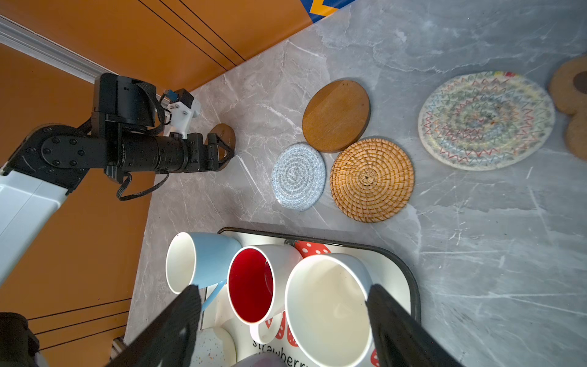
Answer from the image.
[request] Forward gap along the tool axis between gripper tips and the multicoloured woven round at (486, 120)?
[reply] Roughly 6.1 inches
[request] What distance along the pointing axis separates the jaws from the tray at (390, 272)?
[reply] Roughly 4.0 inches
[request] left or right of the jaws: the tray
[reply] Right
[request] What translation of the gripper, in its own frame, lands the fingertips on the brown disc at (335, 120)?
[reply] 3.1 inches right, 0.7 inches up, 10.2 inches forward
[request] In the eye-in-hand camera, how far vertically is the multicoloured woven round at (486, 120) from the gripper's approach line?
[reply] 1.6 inches up
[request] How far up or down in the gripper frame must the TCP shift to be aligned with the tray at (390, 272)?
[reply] 4.3 inches down
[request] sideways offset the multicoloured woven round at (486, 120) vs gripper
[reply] 8.5 inches right
